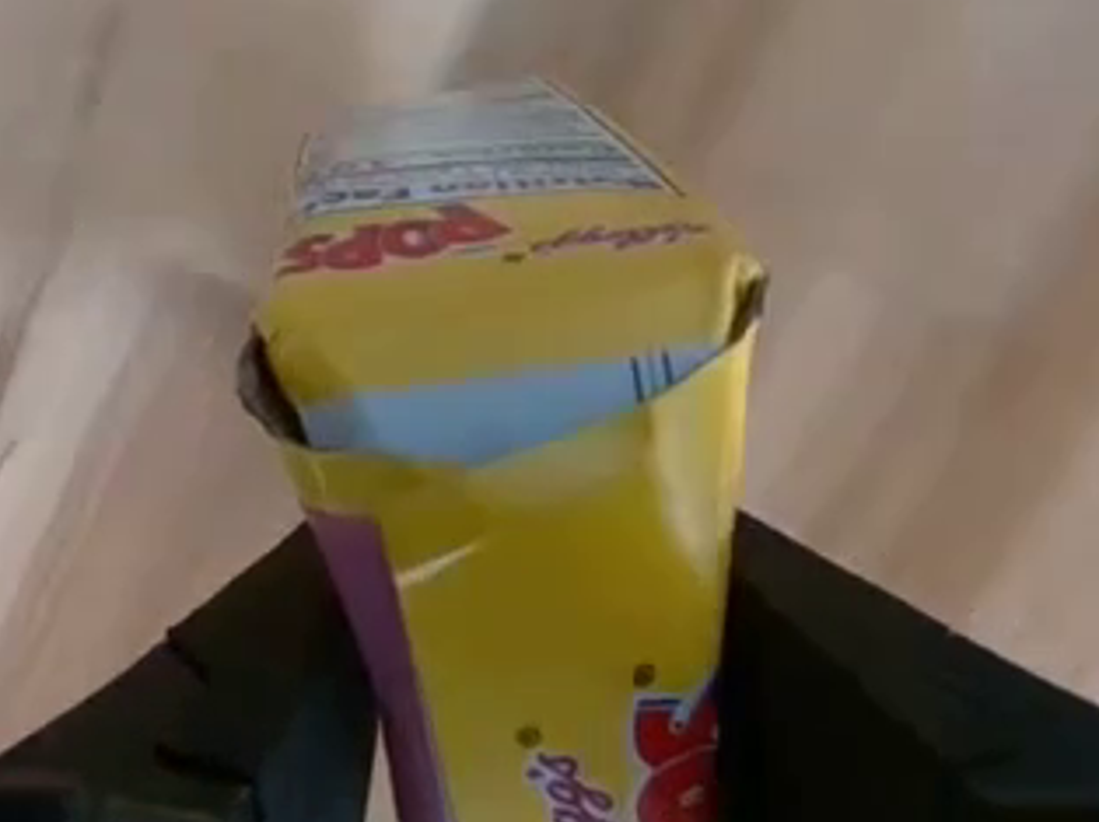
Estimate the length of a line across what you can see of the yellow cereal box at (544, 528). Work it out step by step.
Actual size ≈ 2.8 cm
Edges: (308, 527), (732, 529)
Size in pixels = sqrt((732 - 308)^2 + (529 - 527)^2) = 424 px
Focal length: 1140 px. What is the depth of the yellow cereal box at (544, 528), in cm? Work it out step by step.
Depth = focal length * actual size / size in pixels = 1140 * 2.8 / 424 = 7.5 cm
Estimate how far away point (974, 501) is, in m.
0.255
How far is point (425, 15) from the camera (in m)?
0.212
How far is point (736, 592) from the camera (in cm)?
8.4
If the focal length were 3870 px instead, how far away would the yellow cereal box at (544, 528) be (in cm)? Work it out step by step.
Depth = focal length * actual size / size in pixels = 3870 * 2.8 / 424 = 25.6 cm
